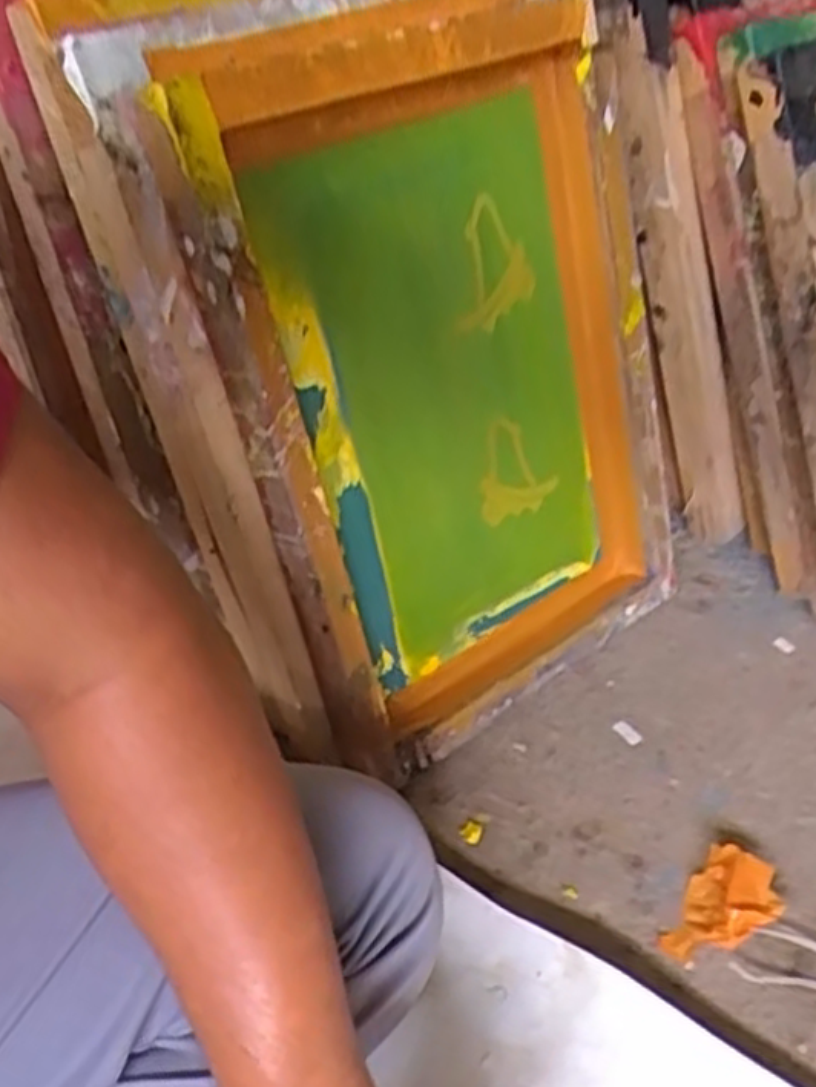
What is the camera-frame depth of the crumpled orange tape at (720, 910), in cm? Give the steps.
Edges: (756, 853), (683, 965)
Real span parallel to the image plane ≈ 8.9 cm
Apparent span = √((756 - 683)² + (965 - 853)²) = 134 px
Focal length ≈ 1030 px
Distance from the camera = focal length × real span / apparent span = 1030 × 8.9 / 134 = 68.4 cm
